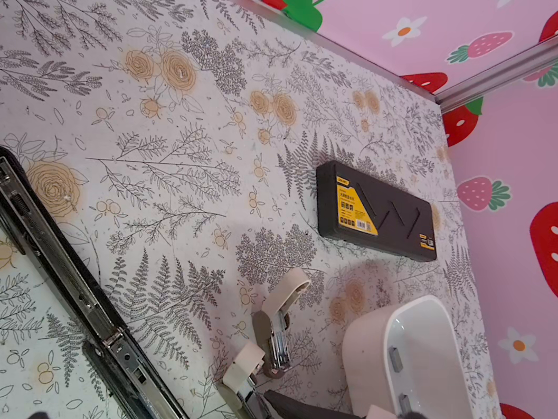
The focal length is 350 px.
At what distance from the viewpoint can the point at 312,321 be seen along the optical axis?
406 mm

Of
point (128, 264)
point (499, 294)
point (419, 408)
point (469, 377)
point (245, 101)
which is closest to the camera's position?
point (128, 264)

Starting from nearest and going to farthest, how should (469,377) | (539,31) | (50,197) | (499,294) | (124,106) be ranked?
(50,197)
(124,106)
(469,377)
(539,31)
(499,294)

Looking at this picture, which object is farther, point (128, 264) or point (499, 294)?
point (499, 294)

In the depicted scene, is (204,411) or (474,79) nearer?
(204,411)

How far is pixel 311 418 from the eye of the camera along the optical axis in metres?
0.289

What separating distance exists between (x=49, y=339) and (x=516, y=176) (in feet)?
2.709

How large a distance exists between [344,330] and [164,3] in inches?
15.65

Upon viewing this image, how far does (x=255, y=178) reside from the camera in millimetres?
395

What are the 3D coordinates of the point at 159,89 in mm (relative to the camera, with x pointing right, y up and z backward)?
(-118, 107, -332)

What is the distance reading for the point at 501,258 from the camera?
0.767m

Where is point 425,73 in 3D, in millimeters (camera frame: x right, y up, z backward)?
(278, 247, -757)

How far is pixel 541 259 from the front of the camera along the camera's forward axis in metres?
0.723

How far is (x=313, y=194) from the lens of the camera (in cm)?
45.8

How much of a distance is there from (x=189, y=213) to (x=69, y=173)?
107 millimetres

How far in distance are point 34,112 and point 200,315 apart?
0.206 m

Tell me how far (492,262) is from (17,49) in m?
0.840

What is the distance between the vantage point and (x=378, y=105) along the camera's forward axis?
24.63 inches

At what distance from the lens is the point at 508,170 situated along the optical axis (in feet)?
2.535

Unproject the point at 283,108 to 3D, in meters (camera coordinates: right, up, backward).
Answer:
(0.000, 0.117, -0.454)

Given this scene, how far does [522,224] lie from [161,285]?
0.722 meters

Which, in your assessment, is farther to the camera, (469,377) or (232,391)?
(469,377)

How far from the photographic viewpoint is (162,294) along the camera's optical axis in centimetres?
28.9
